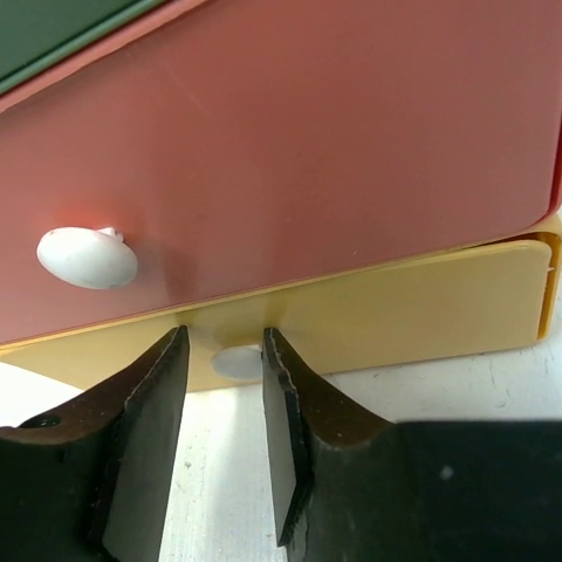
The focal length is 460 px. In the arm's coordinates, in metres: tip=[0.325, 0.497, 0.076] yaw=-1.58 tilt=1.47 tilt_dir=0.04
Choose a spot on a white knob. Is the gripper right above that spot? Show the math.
White knob: pixel (88, 258)
Going straight down, the gripper lands at: (224, 338)
Offset right in the picture ≈ 0.002 m
Offset up in the picture ≈ -0.011 m, after correcting for the viewing angle (in raw pixels, the point is above the landing spot)
Picture right, in the arm's axes = (cos(yaw), sin(yaw)) = (cos(-1.58), sin(-1.58)) = (-0.009, -1.000)
Picture up, in the arm's axes = (-sin(yaw), cos(yaw)) = (1.000, -0.009)
Move = offset right · picture right + offset up · picture up = 0.002 · (-0.009, -1.000) + (-0.011) · (1.000, -0.009) = (-0.011, -0.002) m
Goal = tip + move = (0.325, 0.497) + (-0.011, -0.002) = (0.314, 0.495) m
Length of the move = √((-0.011)² + (-0.002)²) = 0.011 m
Lined up (within 0.02 m)? 0.011 < 0.02, so yes
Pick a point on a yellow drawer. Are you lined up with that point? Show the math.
Yellow drawer: pixel (479, 299)
Going straight down, the gripper lands at: (224, 338)
Offset right in the picture ≈ 0.075 m
Offset up in the picture ≈ -0.005 m, after correcting for the viewing angle (in raw pixels, the point is above the landing spot)
Picture right, in the arm's axes = (cos(yaw), sin(yaw)) = (cos(-1.58), sin(-1.58)) = (-0.009, -1.000)
Picture up, in the arm's axes = (-sin(yaw), cos(yaw)) = (1.000, -0.009)
Move = offset right · picture right + offset up · picture up = 0.075 · (-0.009, -1.000) + (-0.005) · (1.000, -0.009) = (-0.006, -0.075) m
Goal = tip + move = (0.325, 0.497) + (-0.006, -0.075) = (0.319, 0.422) m
Length of the move = √((-0.006)² + (-0.075)²) = 0.075 m
Lined up (within 0.02 m)? 0.075 ≥ 0.02, so no
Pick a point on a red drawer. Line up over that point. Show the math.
Red drawer: pixel (262, 143)
Going straight down, the gripper lands at: (224, 338)
Offset right in the picture ≈ 0.045 m
Offset up in the picture ≈ -0.008 m, after correcting for the viewing angle (in raw pixels, the point is above the landing spot)
Picture right, in the arm's axes = (cos(yaw), sin(yaw)) = (cos(-1.58), sin(-1.58)) = (-0.009, -1.000)
Picture up, in the arm's axes = (-sin(yaw), cos(yaw)) = (1.000, -0.009)
Move = offset right · picture right + offset up · picture up = 0.045 · (-0.009, -1.000) + (-0.008) · (1.000, -0.009) = (-0.008, -0.045) m
Goal = tip + move = (0.325, 0.497) + (-0.008, -0.045) = (0.317, 0.452) m
Length of the move = √((-0.008)² + (-0.045)²) = 0.046 m
Lined up before moving (within 0.02 m)? 0.046 ≥ 0.02, so no
